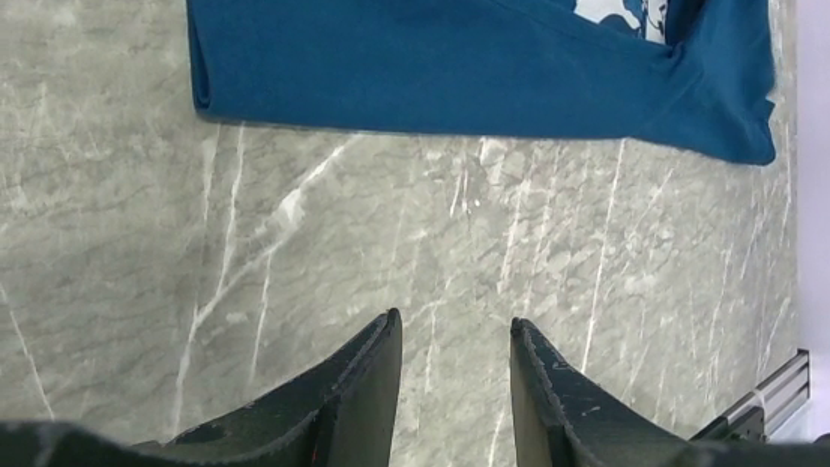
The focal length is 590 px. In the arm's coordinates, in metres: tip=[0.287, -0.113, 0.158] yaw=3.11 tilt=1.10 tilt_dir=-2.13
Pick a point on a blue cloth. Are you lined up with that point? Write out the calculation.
Blue cloth: pixel (526, 15)
Spot straight below the gripper: (226, 297)
Error right in the image ≈ 0.173 m
Error up in the image ≈ 0.169 m
Image right, in the arm's axes = (cos(yaw), sin(yaw)) = (cos(3.11), sin(3.11)) = (-1.000, 0.032)
Image up, in the arm's axes = (-sin(yaw), cos(yaw)) = (-0.032, -1.000)
Move = error right × image right + error up × image up = 0.173 × (-1.000, 0.032) + 0.169 × (-0.032, -1.000) = (-0.178, -0.163) m
Target = tip + move = (0.287, -0.113) + (-0.178, -0.163) = (0.109, -0.276) m
Distance to move = √((-0.178)² + (-0.163)²) = 0.241 m
Lined up (within 0.02 m)? 0.241 ≥ 0.02, so no
